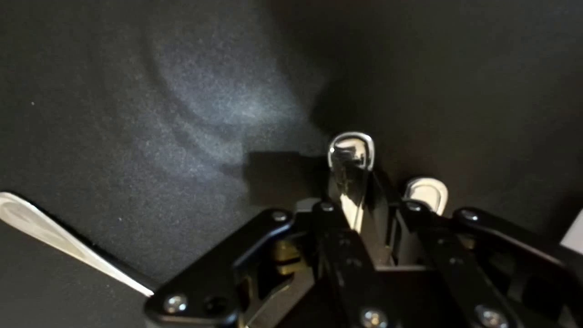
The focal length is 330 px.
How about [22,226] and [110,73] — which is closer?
[110,73]

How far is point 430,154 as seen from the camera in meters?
0.17

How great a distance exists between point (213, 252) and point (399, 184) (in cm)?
10.7

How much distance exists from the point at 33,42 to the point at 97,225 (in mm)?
94

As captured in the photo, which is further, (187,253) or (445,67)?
(187,253)

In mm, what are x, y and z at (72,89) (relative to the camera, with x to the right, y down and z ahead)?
(-106, -36, 161)

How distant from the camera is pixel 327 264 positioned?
0.09 m

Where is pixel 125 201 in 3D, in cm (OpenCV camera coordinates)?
(-8.9, 1.9, 17.6)

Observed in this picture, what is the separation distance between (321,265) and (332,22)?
108mm

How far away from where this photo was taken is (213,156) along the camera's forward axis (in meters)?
0.17

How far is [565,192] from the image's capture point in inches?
6.76

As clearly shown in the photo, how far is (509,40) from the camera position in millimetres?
152

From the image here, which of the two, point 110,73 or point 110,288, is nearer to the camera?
point 110,73

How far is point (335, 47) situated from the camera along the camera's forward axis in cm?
15.4

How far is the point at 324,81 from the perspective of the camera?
6.24 inches

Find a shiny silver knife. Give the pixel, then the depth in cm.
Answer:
(350, 152), 16.6 cm

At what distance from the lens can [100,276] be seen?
7.45 inches

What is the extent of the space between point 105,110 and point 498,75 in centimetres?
18.8
